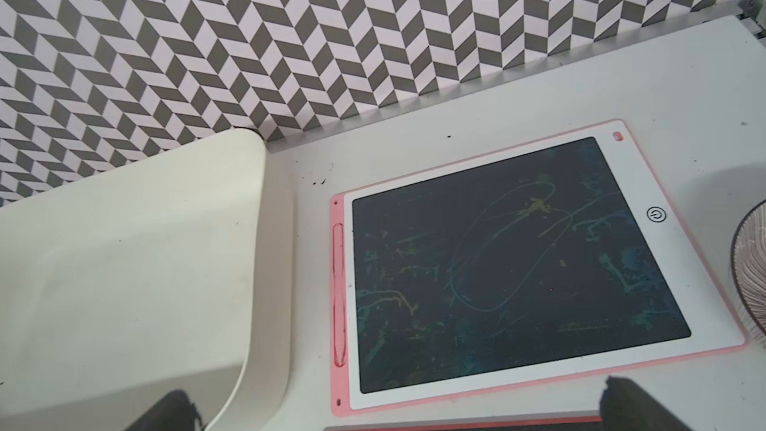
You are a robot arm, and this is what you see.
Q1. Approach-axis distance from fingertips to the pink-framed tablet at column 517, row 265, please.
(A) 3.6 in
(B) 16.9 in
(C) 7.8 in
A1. C

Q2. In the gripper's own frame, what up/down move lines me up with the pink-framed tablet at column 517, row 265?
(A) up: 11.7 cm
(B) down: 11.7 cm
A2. B

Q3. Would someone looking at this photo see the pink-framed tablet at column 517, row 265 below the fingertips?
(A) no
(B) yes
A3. A

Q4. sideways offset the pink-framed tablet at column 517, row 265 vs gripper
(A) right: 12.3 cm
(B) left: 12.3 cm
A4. A

